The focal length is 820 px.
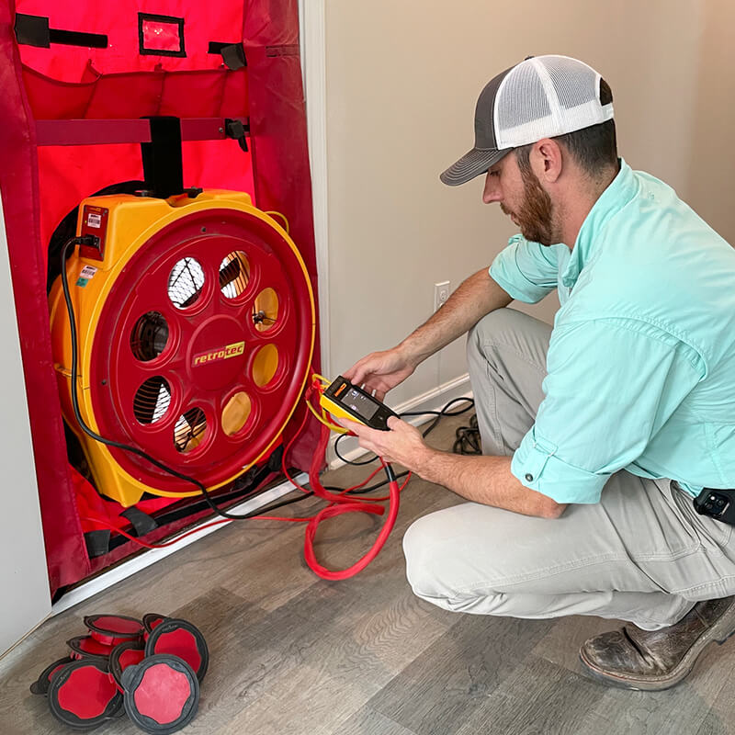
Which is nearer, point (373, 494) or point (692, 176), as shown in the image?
point (373, 494)

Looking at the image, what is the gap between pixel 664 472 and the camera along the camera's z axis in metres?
1.40

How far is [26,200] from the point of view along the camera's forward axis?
146cm

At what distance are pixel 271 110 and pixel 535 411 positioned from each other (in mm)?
933

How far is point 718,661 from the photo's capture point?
1.57 meters

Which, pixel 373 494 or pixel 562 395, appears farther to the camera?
pixel 373 494

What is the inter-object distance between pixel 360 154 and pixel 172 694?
1437mm

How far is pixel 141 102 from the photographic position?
1.76 m

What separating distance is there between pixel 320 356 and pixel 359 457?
0.37 meters

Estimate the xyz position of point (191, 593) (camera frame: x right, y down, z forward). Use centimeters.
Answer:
(-38, 49, 177)

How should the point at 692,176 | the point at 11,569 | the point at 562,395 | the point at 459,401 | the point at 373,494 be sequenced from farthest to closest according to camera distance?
the point at 692,176 > the point at 459,401 > the point at 373,494 > the point at 11,569 > the point at 562,395

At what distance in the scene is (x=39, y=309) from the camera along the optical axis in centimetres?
152

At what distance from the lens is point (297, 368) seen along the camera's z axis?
2084 mm

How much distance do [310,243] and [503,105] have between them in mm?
799

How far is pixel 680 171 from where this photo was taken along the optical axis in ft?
13.7

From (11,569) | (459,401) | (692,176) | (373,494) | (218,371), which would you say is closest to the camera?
(11,569)

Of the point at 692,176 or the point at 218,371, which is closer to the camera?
the point at 218,371

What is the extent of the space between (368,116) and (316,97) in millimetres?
246

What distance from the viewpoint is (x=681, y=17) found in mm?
3764

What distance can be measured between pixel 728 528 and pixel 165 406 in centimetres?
116

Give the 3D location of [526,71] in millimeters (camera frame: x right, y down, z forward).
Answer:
(266, -495, 1366)

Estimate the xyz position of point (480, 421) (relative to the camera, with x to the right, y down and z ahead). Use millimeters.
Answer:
(253, 120, 1827)

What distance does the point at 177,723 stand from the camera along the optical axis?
4.55 feet
